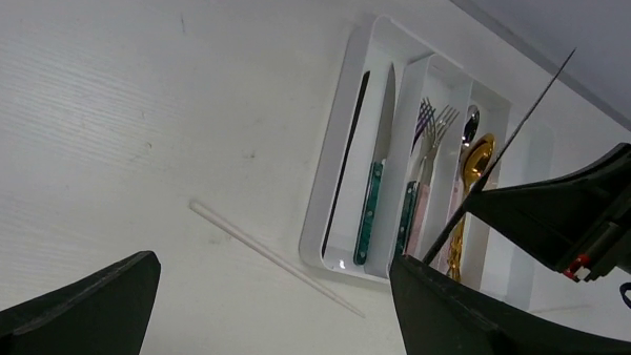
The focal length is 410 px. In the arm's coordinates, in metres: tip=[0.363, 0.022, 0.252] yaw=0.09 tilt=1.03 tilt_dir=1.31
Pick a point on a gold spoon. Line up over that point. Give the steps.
Gold spoon: at (477, 160)
Going straight down, the gripper lands at: (150, 245)
Offset right in the image ≈ 0.388 m
Offset up in the image ≈ 0.106 m
Image right, in the arm's axes = (cos(yaw), sin(yaw)) = (cos(0.09), sin(0.09)) = (0.996, 0.090)
Image up, in the arm's axes = (-sin(yaw), cos(yaw)) = (-0.090, 0.996)
Move = offset right × image right + offset up × image up = 0.388 × (0.996, 0.090) + 0.106 × (-0.090, 0.996) = (0.377, 0.140) m
New position = tip + move = (0.363, 0.022) + (0.377, 0.140) = (0.740, 0.162) m
Length of the move = √(0.377² + 0.140²) = 0.402 m
Already lined up (within 0.02 m)? 0.402 ≥ 0.02, so no
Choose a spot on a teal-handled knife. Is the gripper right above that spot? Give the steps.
Teal-handled knife: at (382, 147)
Going straight down, the gripper lands at: (150, 245)
Offset right in the image ≈ 0.247 m
Offset up in the image ≈ 0.109 m
Image right, in the arm's axes = (cos(yaw), sin(yaw)) = (cos(0.09), sin(0.09)) = (0.996, 0.090)
Image up, in the arm's axes = (-sin(yaw), cos(yaw)) = (-0.090, 0.996)
Move = offset right × image right + offset up × image up = 0.247 × (0.996, 0.090) + 0.109 × (-0.090, 0.996) = (0.236, 0.131) m
New position = tip + move = (0.363, 0.022) + (0.236, 0.131) = (0.599, 0.153) m
Length of the move = √(0.236² + 0.131²) = 0.270 m
Lined up (within 0.02 m)? 0.270 ≥ 0.02, so no
